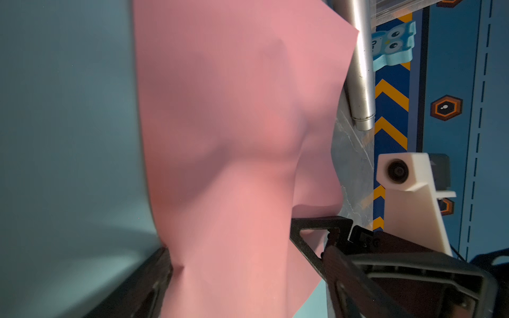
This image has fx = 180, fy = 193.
Rotating the image by a full turn, which half holds the metal cylinder at (352, 10), right or left?
right
Would the metal cylinder at (352, 10) survive a crop that discards everything to the right of the gripper?
no
